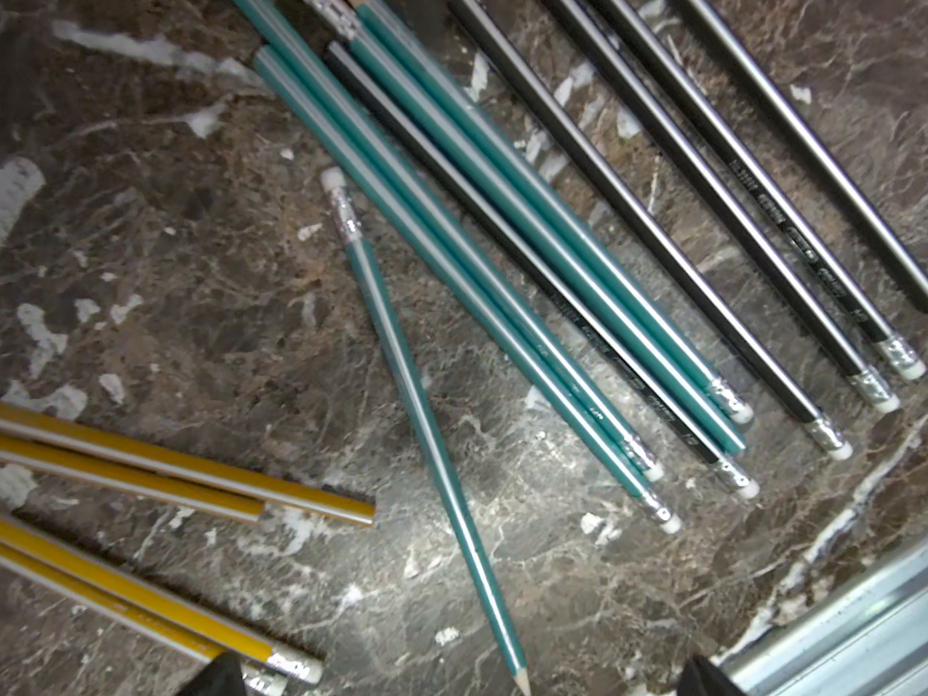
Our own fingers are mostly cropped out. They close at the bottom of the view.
How much farther forward along the gripper's axis is the pencils seen at (431, 441) than the fingertips? [metres] Just the number. -> 0.072
By how much, and which way, is the pencils seen at (431, 441) off to the side of the gripper? [metres] Just the number. Positive means left. -> 0.009
